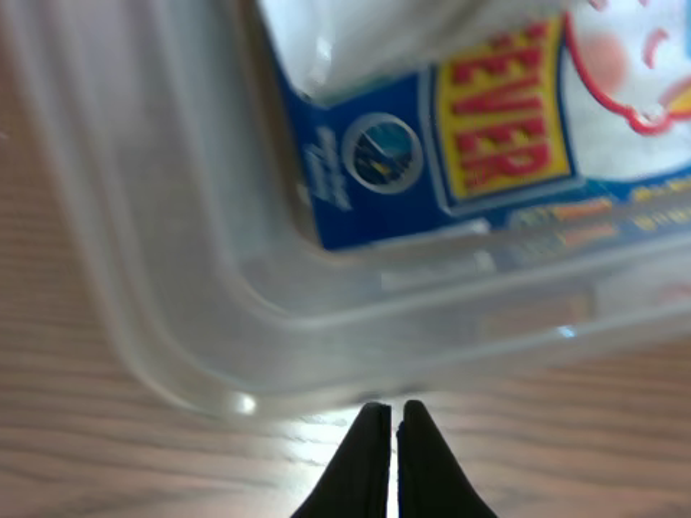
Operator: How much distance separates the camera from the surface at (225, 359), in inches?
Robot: 6.8 inches
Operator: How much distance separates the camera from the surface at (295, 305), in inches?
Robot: 6.6 inches
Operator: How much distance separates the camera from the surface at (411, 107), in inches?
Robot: 5.0 inches
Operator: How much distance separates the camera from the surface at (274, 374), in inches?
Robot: 6.8 inches
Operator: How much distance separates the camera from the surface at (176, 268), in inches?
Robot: 6.6 inches
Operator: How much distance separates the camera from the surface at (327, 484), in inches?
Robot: 2.5 inches
